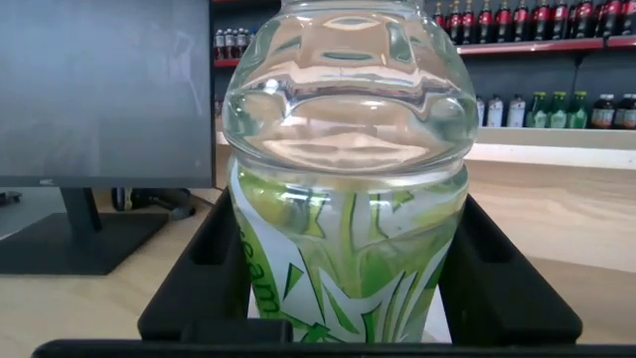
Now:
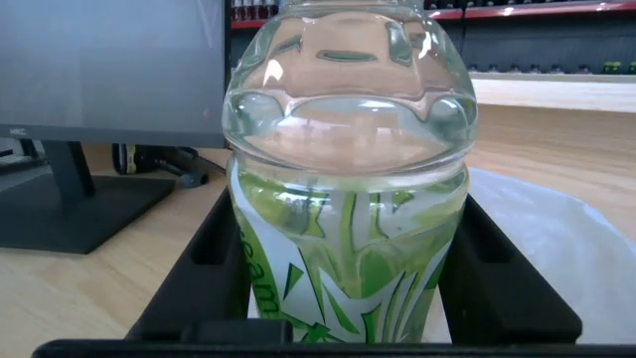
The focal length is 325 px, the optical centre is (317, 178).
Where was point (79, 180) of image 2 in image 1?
[90, 217]
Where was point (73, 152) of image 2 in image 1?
[86, 196]
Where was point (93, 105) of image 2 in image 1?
[109, 160]
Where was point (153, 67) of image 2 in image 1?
[156, 130]
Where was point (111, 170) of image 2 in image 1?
[110, 207]
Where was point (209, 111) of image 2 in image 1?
[200, 161]
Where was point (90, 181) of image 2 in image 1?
[98, 218]
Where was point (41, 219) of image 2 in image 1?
[60, 251]
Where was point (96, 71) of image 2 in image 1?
[112, 134]
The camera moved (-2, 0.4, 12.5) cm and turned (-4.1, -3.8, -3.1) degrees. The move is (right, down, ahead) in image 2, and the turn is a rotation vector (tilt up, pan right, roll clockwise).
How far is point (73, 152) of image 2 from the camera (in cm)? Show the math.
Same point in image 1: (86, 196)
Lens distortion: small
Corrected for the turn = (86, 196) rotated by (4.1, 3.8, 3.1) degrees = (117, 161)
Shift in x = 117 - 73 = 44 px
Pixels from centre = 117 - 317 = -200 px
Depth = (focal length × move right - pixels from centre × move ahead) / shift = (325 × (-2) - (-200) × 12.5) / 44 = (-650 - (-2500)) / 44 = 1850 / 44 = 42.0 cm
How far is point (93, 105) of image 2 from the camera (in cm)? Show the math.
Same point in image 1: (109, 160)
Lens distortion: small
Corrected for the turn = (109, 160) rotated by (4.1, 3.8, 3.1) degrees = (139, 127)
Shift in x = 139 - 93 = 46 px
Pixels from centre = 139 - 317 = -178 px
Depth = (focal length × move right - pixels from centre × move ahead) / shift = (325 × (-2) - (-178) × 12.5) / 46 = (-650 - (-2225)) / 46 = 1575 / 46 = 34.2 cm
